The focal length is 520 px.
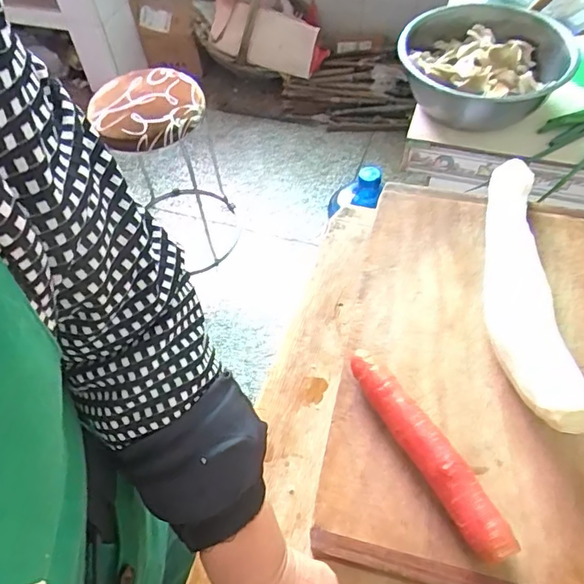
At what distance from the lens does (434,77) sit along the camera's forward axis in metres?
0.899

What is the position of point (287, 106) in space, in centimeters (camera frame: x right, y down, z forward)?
(-2.1, -72.6, 204.7)

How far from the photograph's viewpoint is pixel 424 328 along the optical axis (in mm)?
531

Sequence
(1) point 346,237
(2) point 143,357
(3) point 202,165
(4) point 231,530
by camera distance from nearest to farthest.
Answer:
(2) point 143,357, (4) point 231,530, (1) point 346,237, (3) point 202,165

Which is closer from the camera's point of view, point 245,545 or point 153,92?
point 245,545

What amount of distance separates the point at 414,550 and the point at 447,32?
2.889ft

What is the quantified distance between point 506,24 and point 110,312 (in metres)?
1.013

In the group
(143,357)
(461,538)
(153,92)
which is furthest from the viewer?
(153,92)

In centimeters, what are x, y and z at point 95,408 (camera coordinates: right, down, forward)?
(-12.0, 7.1, 30.9)

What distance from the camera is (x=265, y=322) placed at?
147.6 cm

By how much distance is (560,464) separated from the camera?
1.481 ft

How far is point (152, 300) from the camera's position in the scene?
0.282m

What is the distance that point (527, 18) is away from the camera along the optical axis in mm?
937

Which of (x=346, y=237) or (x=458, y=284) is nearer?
(x=458, y=284)

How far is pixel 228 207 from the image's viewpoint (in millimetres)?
1757

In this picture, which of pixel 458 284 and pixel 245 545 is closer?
pixel 245 545

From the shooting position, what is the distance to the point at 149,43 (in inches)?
93.41

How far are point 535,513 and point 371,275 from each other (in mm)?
267

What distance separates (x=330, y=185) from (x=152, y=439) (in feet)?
4.978

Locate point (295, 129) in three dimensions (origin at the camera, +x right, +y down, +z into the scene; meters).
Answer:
(0.012, -0.607, 1.960)

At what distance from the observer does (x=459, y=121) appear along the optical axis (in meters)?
0.887

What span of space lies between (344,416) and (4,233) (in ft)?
1.234

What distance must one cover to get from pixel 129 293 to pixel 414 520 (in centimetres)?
30.7
